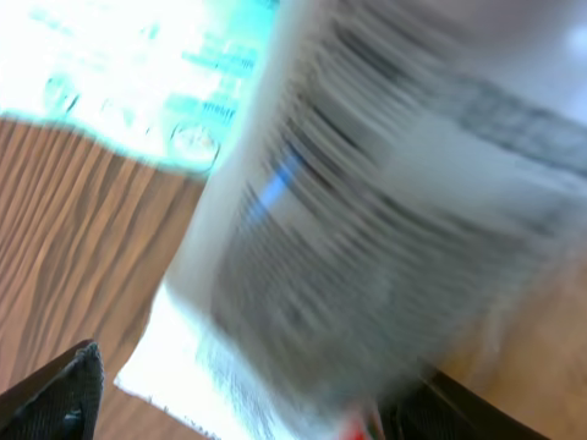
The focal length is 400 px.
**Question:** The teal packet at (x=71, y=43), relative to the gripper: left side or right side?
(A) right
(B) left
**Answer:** (B) left

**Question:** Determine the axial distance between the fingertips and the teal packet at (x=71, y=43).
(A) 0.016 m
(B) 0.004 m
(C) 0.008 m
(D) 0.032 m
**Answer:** (D) 0.032 m

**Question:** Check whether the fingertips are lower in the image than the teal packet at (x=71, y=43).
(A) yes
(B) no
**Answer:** (A) yes

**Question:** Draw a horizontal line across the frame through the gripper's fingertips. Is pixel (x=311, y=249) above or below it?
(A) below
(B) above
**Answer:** (B) above

